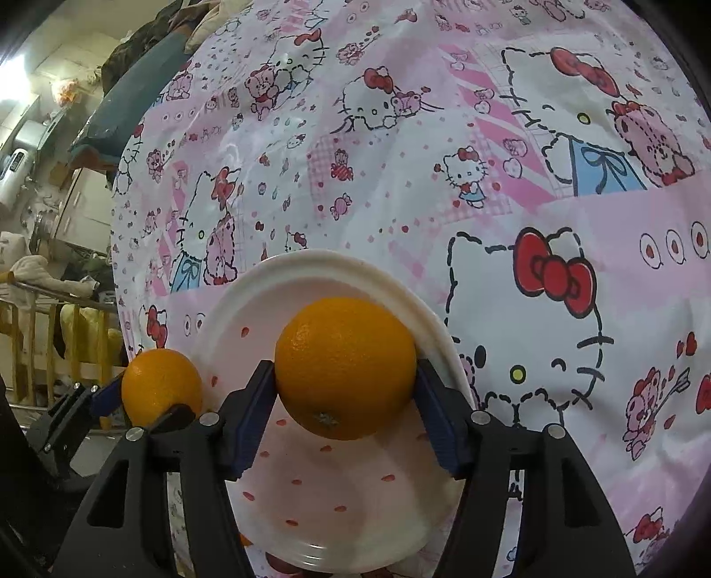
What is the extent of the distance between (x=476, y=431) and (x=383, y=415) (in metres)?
0.040

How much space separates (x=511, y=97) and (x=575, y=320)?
138 millimetres

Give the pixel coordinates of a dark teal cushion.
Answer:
(133,94)

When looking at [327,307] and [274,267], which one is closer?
[327,307]

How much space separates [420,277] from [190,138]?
31.3 cm

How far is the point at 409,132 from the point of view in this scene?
0.147 meters

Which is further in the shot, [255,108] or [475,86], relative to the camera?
[255,108]

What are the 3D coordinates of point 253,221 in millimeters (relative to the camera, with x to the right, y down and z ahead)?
(-70, -57, 197)

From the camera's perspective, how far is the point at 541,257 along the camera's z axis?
9.8 cm

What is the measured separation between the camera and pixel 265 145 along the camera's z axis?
0.678ft

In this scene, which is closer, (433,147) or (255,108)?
(433,147)

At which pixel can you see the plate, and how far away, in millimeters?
(329, 260), 143 millimeters

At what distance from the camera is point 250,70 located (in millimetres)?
225

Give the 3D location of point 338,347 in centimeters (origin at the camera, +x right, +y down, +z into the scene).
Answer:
(-0.2, 1.8, 9.7)

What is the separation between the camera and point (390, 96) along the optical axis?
0.505 feet

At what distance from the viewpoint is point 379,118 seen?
0.158 metres

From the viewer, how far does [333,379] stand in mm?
94

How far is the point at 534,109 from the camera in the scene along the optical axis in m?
0.105

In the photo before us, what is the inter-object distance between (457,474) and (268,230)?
0.601ft
